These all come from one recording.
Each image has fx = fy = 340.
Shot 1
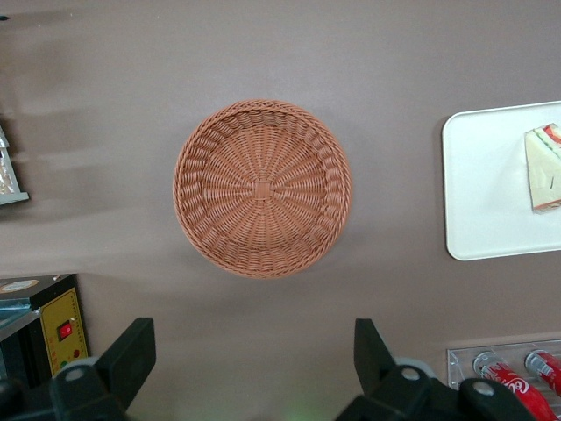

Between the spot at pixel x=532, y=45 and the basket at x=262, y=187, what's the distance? 514 mm
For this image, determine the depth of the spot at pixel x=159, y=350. Roughly 659 mm.
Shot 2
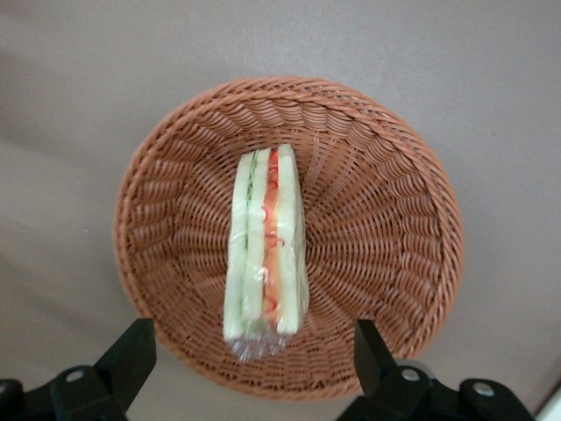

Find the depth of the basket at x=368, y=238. It's about 311 mm away.
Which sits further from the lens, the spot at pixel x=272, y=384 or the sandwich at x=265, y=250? The spot at pixel x=272, y=384, by depth.
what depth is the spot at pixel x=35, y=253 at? The camera is 370 mm from the spot at pixel x=35, y=253.
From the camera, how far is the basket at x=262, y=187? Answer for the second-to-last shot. About 594 mm from the camera.
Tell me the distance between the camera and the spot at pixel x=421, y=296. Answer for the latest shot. Approximately 292 mm.
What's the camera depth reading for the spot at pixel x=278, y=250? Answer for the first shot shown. 605 mm from the camera.
